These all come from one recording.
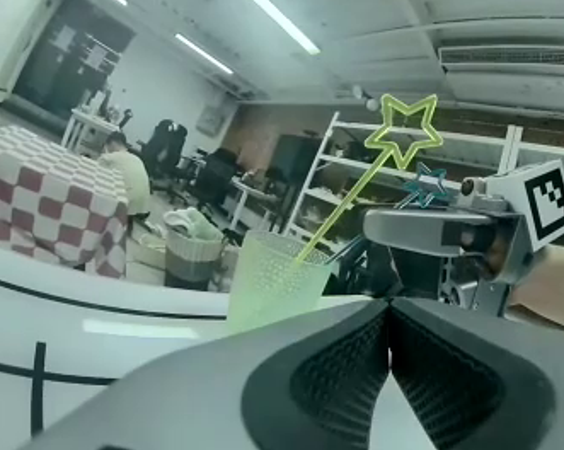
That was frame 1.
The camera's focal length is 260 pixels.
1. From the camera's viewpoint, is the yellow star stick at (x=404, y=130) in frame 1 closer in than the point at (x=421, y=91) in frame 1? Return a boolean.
true
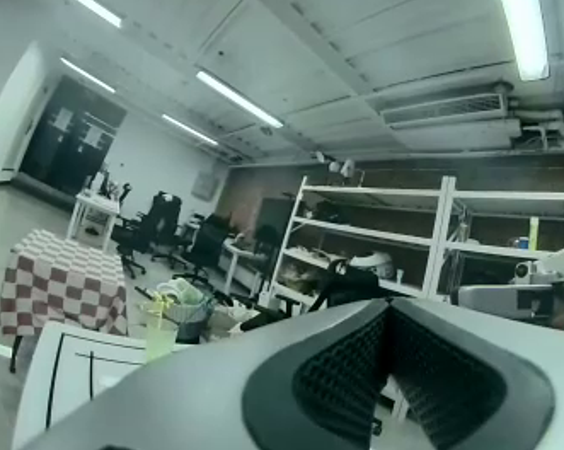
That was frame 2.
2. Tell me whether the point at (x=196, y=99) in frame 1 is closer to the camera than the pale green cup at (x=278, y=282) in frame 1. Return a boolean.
false
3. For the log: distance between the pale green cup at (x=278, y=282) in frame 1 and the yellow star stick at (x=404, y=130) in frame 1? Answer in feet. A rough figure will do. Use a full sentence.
The distance from the pale green cup at (x=278, y=282) in frame 1 to the yellow star stick at (x=404, y=130) in frame 1 is 8ft.
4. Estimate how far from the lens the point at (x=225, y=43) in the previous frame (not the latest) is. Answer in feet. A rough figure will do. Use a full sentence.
The point at (x=225, y=43) in the previous frame (not the latest) is at a depth of 14ft.
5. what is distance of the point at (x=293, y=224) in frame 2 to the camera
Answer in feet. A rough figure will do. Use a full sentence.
The distance between the lens and the point at (x=293, y=224) in frame 2 is 11ft.
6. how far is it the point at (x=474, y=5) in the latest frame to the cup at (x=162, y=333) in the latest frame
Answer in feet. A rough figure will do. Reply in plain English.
Straight-line distance, the point at (x=474, y=5) in the latest frame to the cup at (x=162, y=333) in the latest frame: 7ft.
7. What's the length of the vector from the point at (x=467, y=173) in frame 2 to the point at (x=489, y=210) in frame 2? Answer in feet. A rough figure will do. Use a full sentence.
The direct distance between the point at (x=467, y=173) in frame 2 and the point at (x=489, y=210) in frame 2 works out to 2ft.
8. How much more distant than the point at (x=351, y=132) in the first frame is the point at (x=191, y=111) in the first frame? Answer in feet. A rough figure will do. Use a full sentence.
The offset in depth of the point at (x=191, y=111) in the first frame relative to the point at (x=351, y=132) in the first frame is 9ft.
